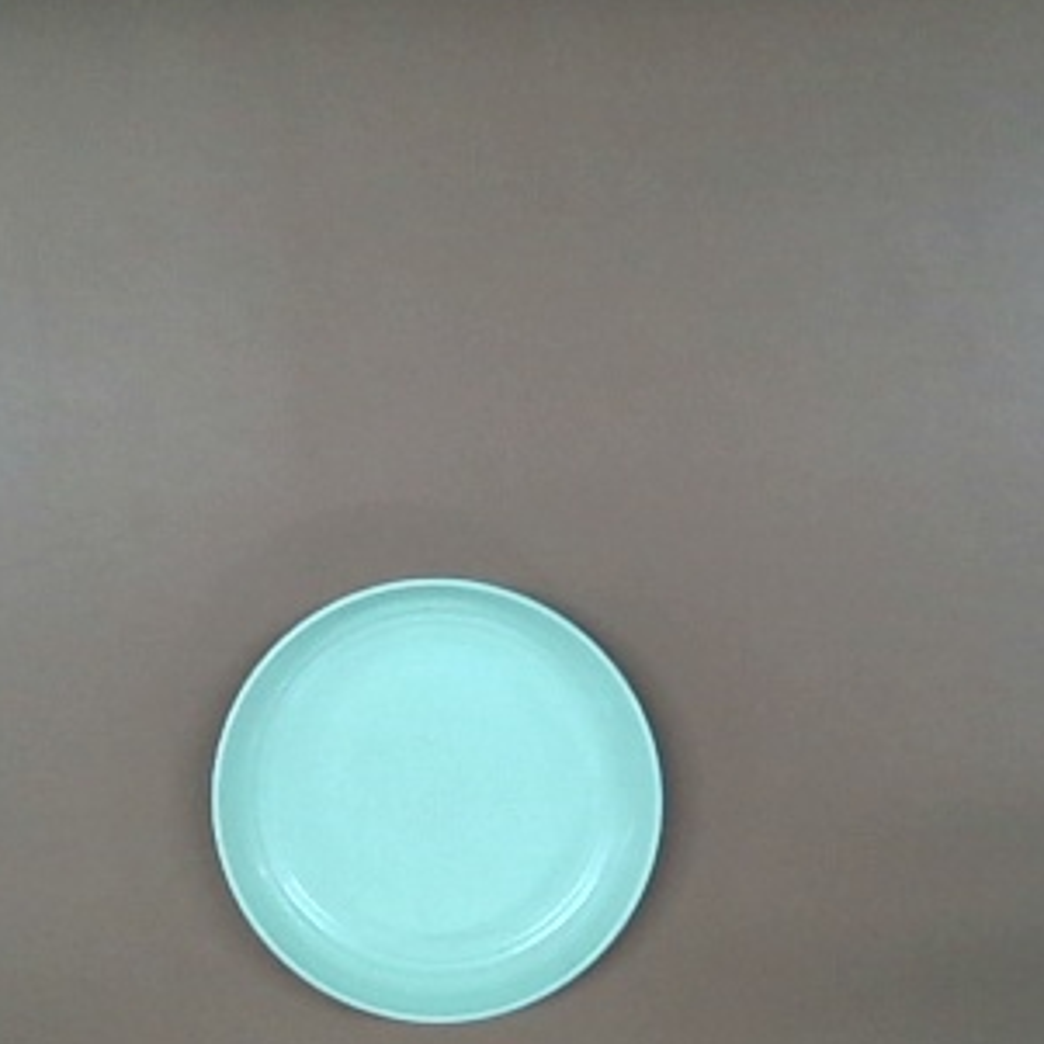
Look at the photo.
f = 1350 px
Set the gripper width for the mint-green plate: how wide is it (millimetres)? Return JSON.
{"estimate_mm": 199}
